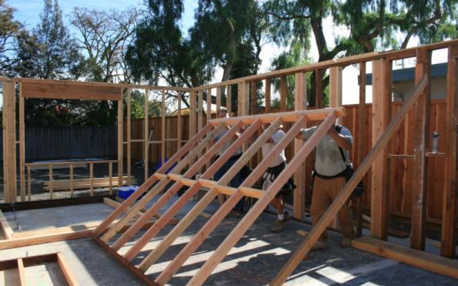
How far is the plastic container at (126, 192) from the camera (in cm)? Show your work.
Endpoints: (117, 190), (135, 190)
Actual size ≈ 36.4 cm
Apparent size = 135 − 117 = 18 px
Focal length ≈ 390 px
Depth = focal length × actual size / apparent size = 390 × 36.4 / 18 = 788.7 cm
